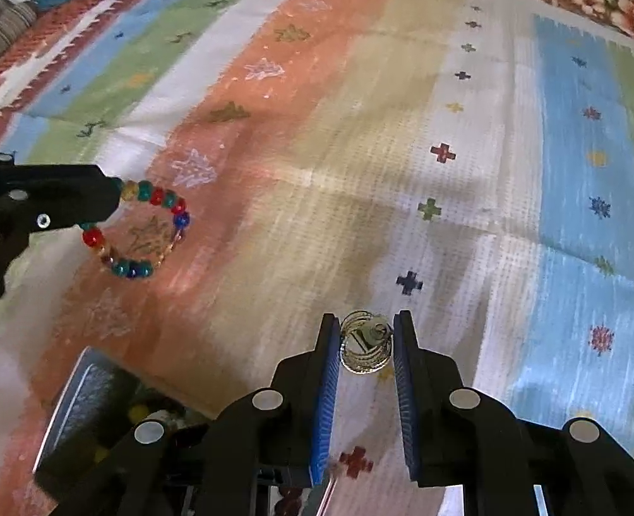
Q: Give me the depth of point x=383, y=75. Report lengths in inches. Format: JSON
A: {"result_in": 13.3}
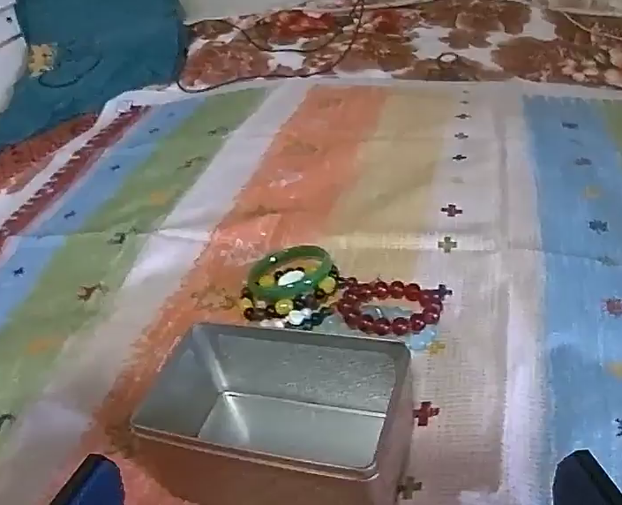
Q: Give me the depth of point x=243, y=107. Report lengths in inches. Format: JSON
A: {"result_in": 31.6}
